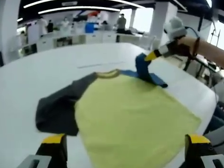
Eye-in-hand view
Nearer to camera: the garment seen at column 130, row 124, or the spot at column 90, row 106? -> the garment seen at column 130, row 124
Depth reading at the spot at column 64, row 21 (inches)? -> 192.5 in
Is the spot at column 149, row 14 in excess of 73 in from the lens? True or false? -> true
Distance of the spot at column 59, row 43 relative to the garment seen at column 130, row 124 (inches)? -> 201.1 in
How far is the spot at column 59, row 43 from where the picture was taken (inches)? -> 163.0 in
From the camera, how far is the spot at column 119, row 83 (inches)? -> 16.3 in
what is distance between the spot at column 90, row 106 and the spot at column 64, row 21
Use inches. -> 264.9 in
